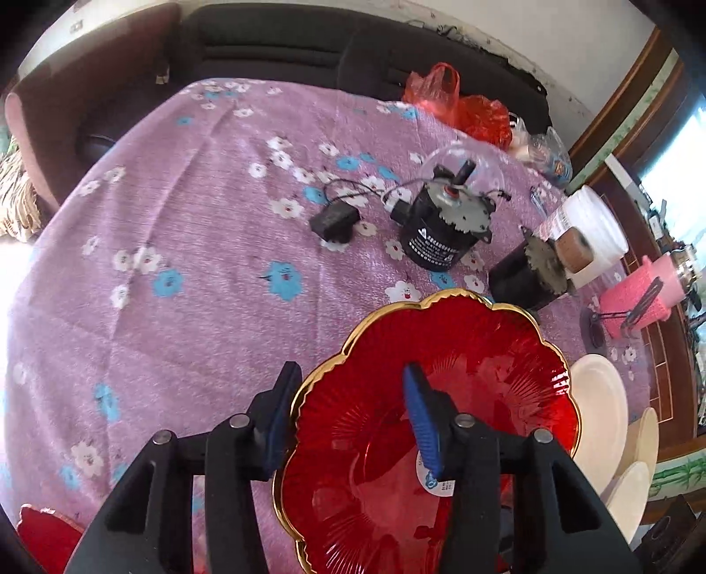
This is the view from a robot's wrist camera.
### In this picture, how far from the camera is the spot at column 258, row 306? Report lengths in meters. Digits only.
0.166

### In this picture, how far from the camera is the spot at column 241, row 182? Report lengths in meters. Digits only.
0.207

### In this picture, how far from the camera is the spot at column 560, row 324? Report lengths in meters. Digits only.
0.232

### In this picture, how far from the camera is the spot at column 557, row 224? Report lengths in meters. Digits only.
0.207

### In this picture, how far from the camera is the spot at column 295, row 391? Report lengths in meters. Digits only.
0.096

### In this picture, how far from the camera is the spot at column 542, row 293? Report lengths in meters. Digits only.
0.181

